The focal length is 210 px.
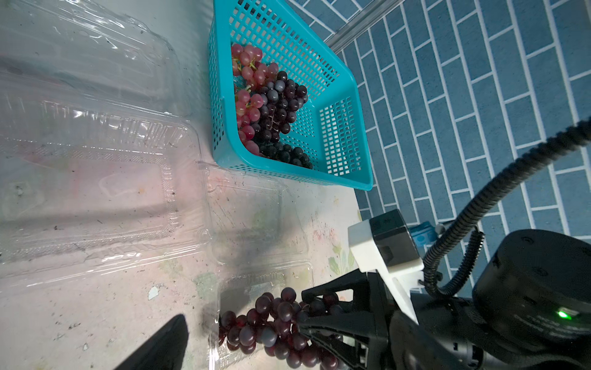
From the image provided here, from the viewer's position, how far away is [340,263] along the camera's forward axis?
1.606 feet

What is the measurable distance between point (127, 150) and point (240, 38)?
0.25 m

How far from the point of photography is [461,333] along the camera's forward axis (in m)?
0.16

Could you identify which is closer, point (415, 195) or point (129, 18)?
point (129, 18)

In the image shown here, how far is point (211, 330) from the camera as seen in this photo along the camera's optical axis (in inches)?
10.09

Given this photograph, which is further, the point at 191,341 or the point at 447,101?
the point at 447,101

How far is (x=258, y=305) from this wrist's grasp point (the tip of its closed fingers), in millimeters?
155

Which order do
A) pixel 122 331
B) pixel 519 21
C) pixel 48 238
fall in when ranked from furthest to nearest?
pixel 519 21
pixel 122 331
pixel 48 238

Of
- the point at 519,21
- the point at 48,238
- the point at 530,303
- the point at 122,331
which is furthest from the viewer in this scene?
the point at 519,21

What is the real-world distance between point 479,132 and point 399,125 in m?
0.17

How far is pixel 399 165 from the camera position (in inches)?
23.00

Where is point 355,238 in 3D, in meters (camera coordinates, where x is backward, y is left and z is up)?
(-0.164, -0.053, -0.031)

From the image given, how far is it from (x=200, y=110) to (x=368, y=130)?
0.49m

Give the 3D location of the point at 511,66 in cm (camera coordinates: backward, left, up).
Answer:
(-41.8, -44.9, 24.9)

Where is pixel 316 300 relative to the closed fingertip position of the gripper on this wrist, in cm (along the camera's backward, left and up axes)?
(-13.1, -2.9, -5.4)

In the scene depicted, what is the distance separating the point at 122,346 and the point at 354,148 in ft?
1.55

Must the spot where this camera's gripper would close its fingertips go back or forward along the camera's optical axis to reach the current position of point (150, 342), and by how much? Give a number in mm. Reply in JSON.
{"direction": "back", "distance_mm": 22}

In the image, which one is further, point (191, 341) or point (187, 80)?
point (187, 80)

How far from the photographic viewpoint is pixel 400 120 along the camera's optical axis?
0.56 m

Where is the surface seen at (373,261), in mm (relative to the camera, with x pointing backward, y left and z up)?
(-152, -62, -44)

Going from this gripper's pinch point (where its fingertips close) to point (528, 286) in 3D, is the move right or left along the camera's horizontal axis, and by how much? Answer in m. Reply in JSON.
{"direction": "right", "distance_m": 0.144}

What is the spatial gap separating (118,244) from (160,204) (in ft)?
0.17

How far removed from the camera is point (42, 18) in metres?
0.20

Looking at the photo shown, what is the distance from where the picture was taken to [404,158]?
0.57 meters

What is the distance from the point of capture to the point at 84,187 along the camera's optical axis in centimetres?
19.9

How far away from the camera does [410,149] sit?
56.0 cm

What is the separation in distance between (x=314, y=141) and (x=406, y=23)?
1.192 ft
